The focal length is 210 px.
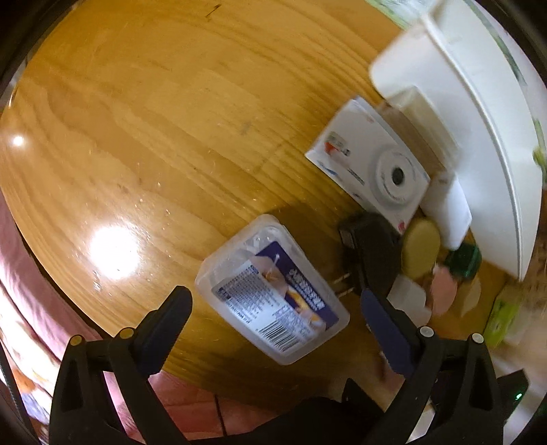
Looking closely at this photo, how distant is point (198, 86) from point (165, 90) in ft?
0.08

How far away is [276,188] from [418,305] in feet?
0.57

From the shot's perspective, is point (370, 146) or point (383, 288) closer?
point (370, 146)

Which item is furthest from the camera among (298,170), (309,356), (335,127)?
(309,356)

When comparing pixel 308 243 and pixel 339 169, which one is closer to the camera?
pixel 339 169

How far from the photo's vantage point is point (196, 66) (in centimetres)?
11.1

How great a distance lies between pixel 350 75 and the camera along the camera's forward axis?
5.09 inches

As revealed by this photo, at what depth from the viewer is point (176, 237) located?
13.0 centimetres

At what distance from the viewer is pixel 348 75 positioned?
0.423 ft

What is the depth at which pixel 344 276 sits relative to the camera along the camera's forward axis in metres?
0.15

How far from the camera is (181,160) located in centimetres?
12.3

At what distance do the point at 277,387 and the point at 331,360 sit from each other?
0.06m

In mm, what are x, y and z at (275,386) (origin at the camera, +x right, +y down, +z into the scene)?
(1, 157, 167)

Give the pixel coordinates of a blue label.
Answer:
[271, 289]

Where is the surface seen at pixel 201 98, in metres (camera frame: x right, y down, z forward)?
(-0.049, -0.089, 0.117)

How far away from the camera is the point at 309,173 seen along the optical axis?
13.8cm

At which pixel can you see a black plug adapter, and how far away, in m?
(369, 253), 0.132 m

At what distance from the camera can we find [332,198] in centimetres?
14.4

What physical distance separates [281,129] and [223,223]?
7.4 centimetres
